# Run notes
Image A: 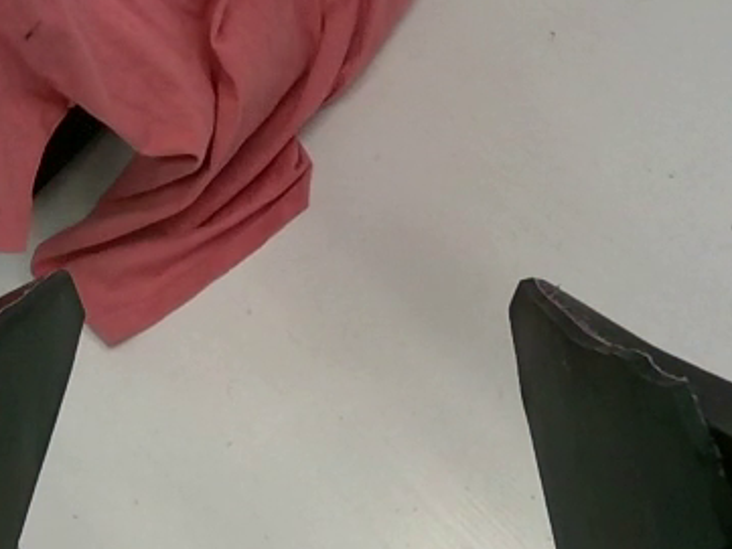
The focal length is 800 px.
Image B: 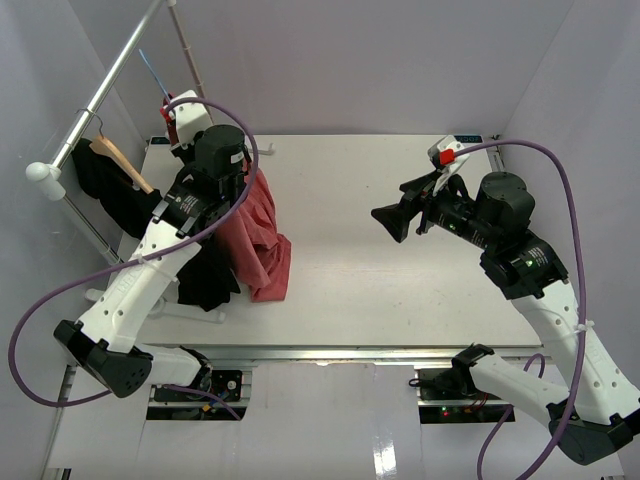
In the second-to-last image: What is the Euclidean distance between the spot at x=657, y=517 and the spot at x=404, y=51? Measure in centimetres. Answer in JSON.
{"result_cm": 58.0}

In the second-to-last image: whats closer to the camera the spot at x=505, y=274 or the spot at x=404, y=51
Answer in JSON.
{"result": "spot at x=505, y=274"}

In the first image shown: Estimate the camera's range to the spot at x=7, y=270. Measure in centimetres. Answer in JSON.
{"result_cm": 56.8}

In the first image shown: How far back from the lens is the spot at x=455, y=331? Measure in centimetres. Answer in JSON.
{"result_cm": 53.0}

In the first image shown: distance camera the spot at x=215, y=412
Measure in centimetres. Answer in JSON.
{"result_cm": 51.6}

